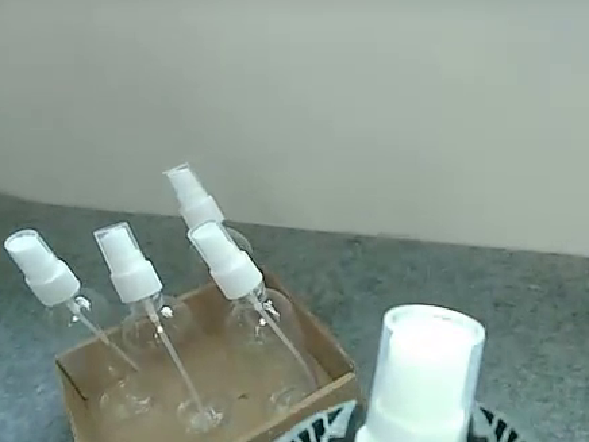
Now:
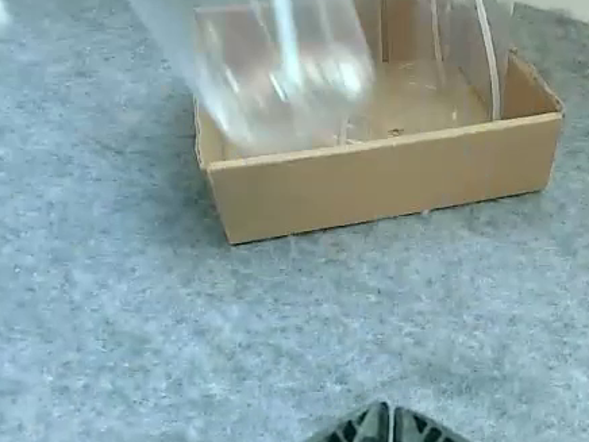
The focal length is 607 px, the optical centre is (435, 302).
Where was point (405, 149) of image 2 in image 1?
[250, 441]
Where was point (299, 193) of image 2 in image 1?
out of view
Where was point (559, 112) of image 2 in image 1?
[353, 371]
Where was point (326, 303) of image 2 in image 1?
out of view
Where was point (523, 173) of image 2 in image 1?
hidden
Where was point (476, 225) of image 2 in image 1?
out of view
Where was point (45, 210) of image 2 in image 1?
out of view
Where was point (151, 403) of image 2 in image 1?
out of view
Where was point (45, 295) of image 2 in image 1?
out of view
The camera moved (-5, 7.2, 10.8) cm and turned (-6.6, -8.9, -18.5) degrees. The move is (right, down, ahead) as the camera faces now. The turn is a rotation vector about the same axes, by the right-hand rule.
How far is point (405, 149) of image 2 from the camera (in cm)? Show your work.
In image 1: (250, 441)
Lens distortion: small
Without the rotation = (250, 441) rotated by (6.6, 8.9, 18.5) degrees = (328, 319)
Disparity in y = 319 - 149 = 170 px
Pixels from centre = 319 - 302 = 17 px
Depth = (focal length * move down - pixels from centre * move ahead) / disparity = (607 * 7.2 - 17 * 10.8) / 170 = (4370.4 - 183.6) / 170 = 4186.8 / 170 = 24.6 cm
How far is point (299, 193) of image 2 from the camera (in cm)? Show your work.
In image 1: out of view, so can't triangulate
Depth ≈ 25.0 cm
